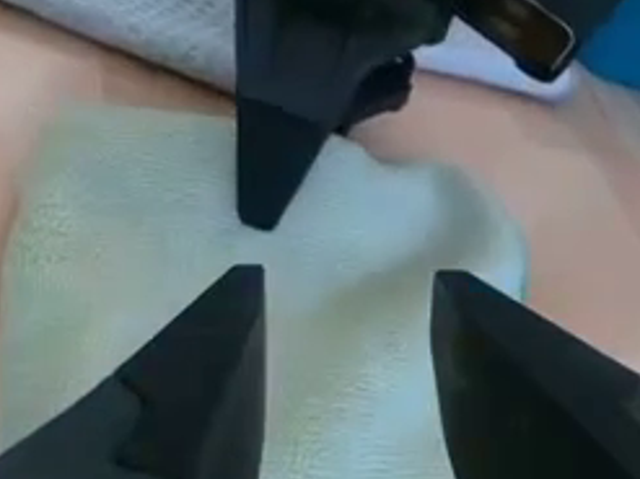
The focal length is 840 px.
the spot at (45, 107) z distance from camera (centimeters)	28
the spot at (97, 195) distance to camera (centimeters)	26
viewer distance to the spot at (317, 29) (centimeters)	25
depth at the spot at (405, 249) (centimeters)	32
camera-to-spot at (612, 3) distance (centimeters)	27
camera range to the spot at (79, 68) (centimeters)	30
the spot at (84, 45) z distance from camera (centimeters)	31
